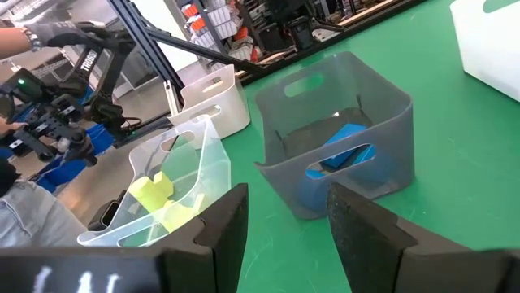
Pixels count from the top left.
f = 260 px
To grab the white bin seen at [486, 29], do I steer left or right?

right

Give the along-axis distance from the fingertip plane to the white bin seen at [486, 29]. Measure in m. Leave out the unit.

0.190

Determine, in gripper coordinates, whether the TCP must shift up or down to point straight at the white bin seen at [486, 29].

up

